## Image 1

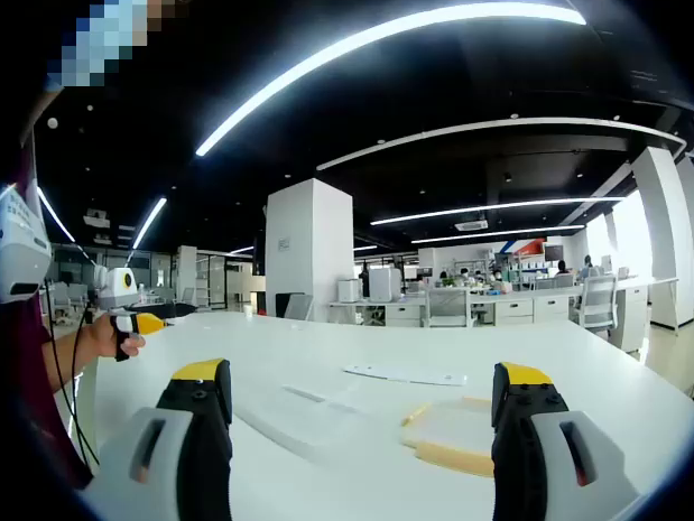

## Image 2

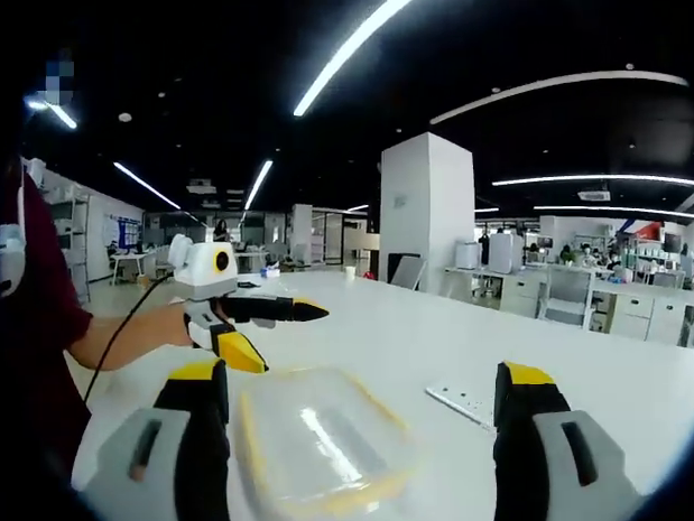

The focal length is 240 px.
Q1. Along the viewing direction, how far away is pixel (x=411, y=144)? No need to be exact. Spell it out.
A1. three hundred three centimetres

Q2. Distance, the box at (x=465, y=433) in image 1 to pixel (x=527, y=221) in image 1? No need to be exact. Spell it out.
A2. six hundred forty-nine centimetres

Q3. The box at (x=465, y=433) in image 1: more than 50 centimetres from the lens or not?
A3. no

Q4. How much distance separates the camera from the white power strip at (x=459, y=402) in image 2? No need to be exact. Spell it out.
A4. twenty-nine centimetres

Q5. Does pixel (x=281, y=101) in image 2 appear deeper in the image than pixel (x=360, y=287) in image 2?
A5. yes

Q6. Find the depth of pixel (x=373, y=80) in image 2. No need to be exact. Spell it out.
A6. two hundred seven centimetres

